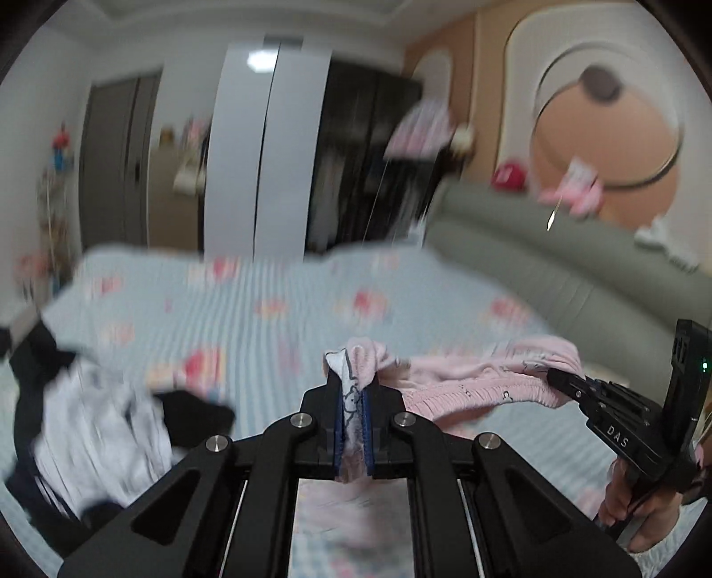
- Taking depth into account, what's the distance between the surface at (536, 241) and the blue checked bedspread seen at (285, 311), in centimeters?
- 94.3 cm.
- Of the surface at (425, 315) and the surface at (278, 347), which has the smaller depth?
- The surface at (278, 347).
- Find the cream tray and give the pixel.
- Not in the image.
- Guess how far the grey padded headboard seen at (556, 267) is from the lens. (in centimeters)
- 75.4 cm.
